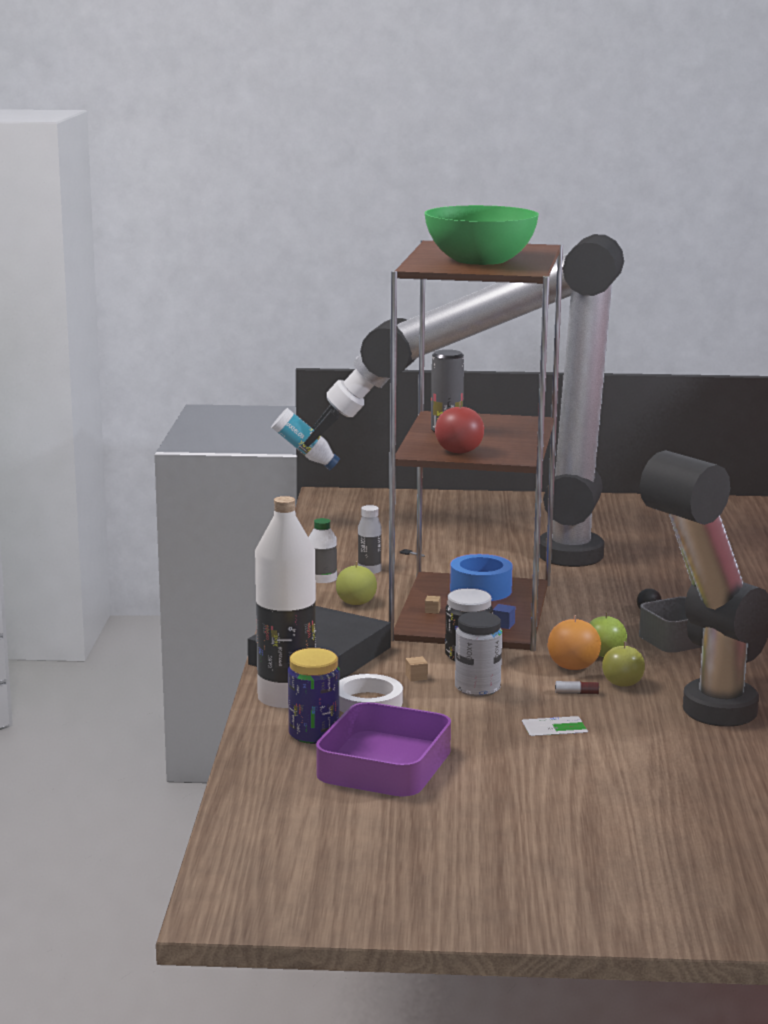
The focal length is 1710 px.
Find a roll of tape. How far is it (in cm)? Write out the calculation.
Position in the image: (369, 685)
Opposite edges: (339, 694), (401, 688)
Span in pixels = sqrt((401 - 339)^2 + (694 - 688)^2) = 62 px
Real span: about 9.4 cm
Distance from the camera = focal length * real span / span in pixels = 1710 * 9.4 / 62 = 259.3 cm
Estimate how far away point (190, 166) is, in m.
4.79
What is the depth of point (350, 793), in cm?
228.9
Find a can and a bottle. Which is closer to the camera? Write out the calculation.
Can: at (446, 382), depth: about 281.0 cm
Bottle: at (299, 437), depth: about 324.4 cm
Depths: 281.0 < 324.4
Answer: can
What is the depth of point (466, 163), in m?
4.80
